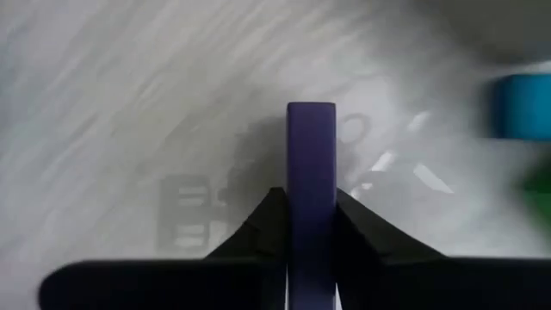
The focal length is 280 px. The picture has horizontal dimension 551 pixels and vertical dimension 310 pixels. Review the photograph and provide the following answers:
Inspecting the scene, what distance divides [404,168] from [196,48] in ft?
0.349

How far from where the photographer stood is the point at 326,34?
0.123 m

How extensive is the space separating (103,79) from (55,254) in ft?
0.266

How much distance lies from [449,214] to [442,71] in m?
0.064

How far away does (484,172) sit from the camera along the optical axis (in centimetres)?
12.4

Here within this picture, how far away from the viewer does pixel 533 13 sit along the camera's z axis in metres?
0.112

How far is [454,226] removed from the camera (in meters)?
0.125

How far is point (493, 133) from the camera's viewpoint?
11.9 centimetres

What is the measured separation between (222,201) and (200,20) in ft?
0.266

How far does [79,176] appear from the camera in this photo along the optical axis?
0.124 metres

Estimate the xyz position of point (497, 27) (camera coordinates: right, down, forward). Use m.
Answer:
(0.091, -0.053, 0.114)

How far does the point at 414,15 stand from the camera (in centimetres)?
12.1

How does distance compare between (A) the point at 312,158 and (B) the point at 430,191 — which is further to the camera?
(B) the point at 430,191

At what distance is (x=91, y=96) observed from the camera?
12.3 centimetres

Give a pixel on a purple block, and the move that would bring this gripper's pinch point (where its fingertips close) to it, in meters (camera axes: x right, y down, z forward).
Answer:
[310,184], offset (0.000, -0.009, -0.024)

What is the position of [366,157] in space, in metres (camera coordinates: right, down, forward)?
(0.040, 0.001, 0.124)
